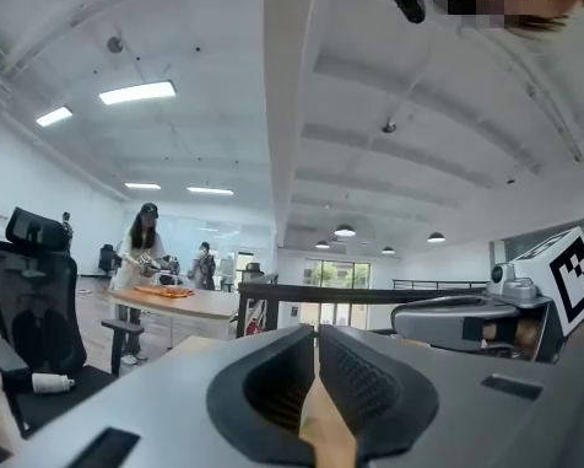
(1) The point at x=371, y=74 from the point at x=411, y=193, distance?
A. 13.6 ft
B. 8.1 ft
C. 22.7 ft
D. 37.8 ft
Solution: A. 13.6 ft
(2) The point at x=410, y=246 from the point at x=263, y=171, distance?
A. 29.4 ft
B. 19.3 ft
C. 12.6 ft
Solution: B. 19.3 ft
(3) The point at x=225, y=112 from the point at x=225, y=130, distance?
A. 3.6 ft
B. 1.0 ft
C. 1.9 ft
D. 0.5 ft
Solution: C. 1.9 ft
